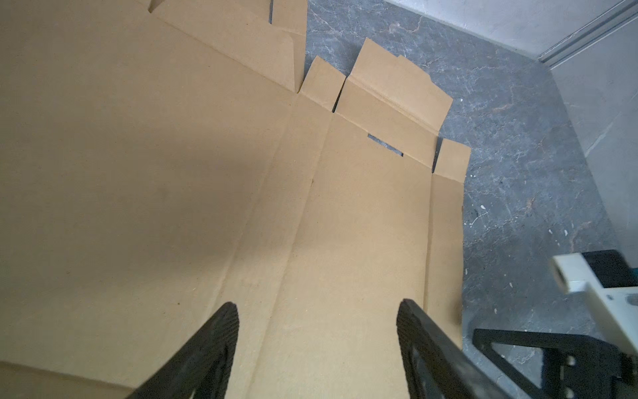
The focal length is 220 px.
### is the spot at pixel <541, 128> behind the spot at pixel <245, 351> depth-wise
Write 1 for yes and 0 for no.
1

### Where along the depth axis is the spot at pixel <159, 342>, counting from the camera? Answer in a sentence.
It's about 6.5 inches away.

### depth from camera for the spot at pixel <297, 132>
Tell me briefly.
9.9 inches, roughly.

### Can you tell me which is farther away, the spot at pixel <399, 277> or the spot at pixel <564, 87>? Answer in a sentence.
The spot at pixel <564, 87> is the farther one.

